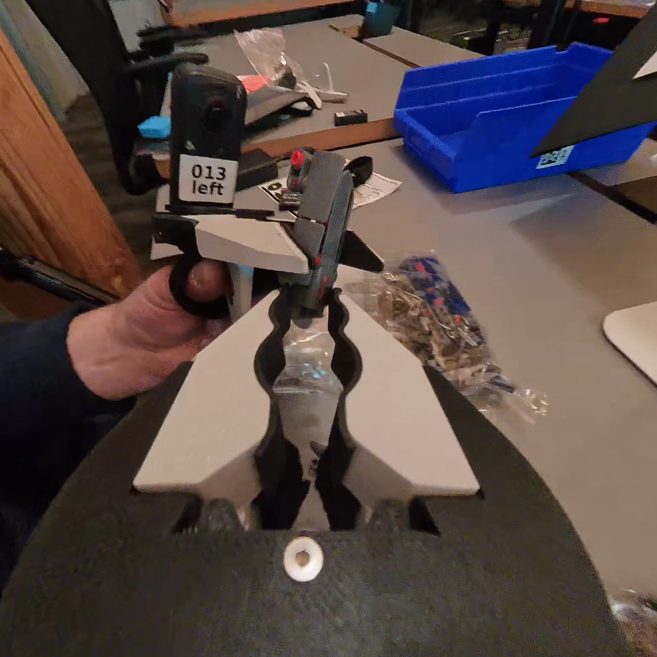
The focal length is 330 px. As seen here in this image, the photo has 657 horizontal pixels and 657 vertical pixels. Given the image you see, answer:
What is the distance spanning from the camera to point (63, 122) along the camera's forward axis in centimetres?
321.3

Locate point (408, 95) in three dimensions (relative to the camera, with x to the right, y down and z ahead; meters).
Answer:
(0.124, -0.370, 0.538)

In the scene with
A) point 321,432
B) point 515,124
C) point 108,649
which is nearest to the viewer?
point 108,649

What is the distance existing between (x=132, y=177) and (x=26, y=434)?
112.5cm

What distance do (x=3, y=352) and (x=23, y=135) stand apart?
35.2cm

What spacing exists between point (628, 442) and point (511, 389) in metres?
0.08

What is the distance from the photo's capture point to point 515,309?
334mm

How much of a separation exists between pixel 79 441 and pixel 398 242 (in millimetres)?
438

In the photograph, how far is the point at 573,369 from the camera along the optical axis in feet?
0.95

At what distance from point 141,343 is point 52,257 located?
0.41 meters

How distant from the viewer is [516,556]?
0.06 m

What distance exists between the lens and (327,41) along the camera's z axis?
1060 mm

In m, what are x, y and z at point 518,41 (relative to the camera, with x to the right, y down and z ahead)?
(1.281, -1.957, 2.363)

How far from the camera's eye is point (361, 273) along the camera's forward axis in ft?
1.17

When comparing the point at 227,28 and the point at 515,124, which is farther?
the point at 227,28

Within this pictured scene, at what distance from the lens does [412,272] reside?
328mm

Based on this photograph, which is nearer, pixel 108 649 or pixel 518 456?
pixel 108 649

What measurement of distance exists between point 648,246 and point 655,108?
0.517 ft

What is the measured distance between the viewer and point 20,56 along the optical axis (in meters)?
2.82

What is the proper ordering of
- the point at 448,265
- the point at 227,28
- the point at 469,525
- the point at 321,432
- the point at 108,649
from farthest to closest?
the point at 227,28 > the point at 448,265 > the point at 321,432 > the point at 469,525 > the point at 108,649

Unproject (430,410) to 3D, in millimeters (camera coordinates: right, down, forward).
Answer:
(24, 19, 81)

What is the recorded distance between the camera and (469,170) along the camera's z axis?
44.8 cm
